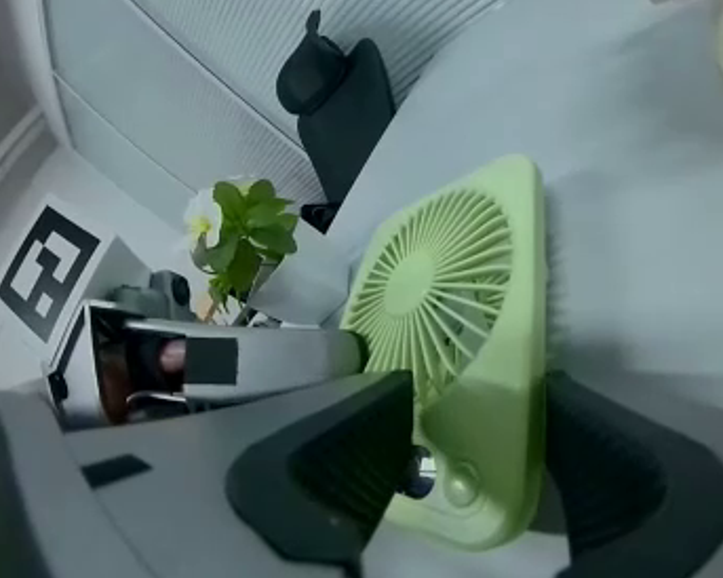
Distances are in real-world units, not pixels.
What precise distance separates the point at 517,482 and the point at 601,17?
1.171ft

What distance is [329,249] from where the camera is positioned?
0.302 metres

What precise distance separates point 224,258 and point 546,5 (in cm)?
49.4

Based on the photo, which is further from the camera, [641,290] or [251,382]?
[251,382]

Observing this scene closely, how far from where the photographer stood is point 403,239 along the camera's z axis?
15.5cm

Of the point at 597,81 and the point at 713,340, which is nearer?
the point at 713,340

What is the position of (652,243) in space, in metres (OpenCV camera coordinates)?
(0.109, -0.013, 0.087)

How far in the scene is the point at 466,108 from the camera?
0.292 m

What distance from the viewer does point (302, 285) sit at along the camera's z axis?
0.895 feet

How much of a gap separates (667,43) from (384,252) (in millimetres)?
229

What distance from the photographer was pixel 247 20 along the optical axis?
76.8 cm

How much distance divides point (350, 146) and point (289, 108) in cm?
27.4

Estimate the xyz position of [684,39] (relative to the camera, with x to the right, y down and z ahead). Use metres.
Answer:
(0.189, -0.152, 0.088)

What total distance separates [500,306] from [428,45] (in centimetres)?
79.3

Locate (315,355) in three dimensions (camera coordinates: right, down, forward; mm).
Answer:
(-20, 28, 144)

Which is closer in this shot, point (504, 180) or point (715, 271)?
point (715, 271)

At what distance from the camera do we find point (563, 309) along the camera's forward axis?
11.4 centimetres

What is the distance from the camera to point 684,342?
0.224 ft

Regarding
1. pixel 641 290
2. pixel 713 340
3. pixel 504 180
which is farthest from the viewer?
pixel 504 180

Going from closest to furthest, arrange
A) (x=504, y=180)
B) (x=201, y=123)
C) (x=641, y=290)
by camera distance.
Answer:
(x=641, y=290)
(x=504, y=180)
(x=201, y=123)

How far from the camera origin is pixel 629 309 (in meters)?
0.089

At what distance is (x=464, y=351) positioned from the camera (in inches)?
4.27

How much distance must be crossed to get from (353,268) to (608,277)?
0.766 feet
